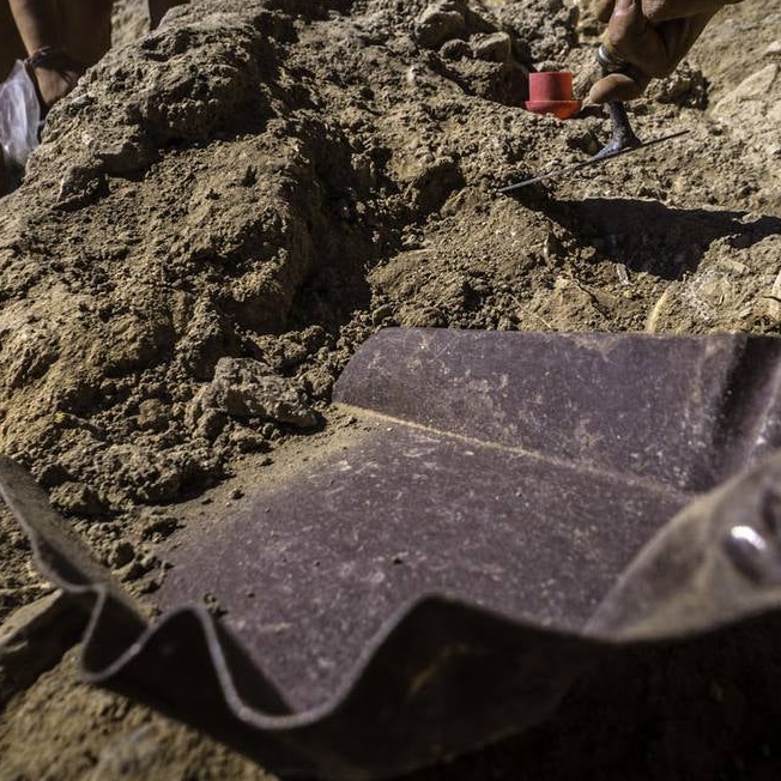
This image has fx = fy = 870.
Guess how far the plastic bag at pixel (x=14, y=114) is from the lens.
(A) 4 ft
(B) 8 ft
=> A
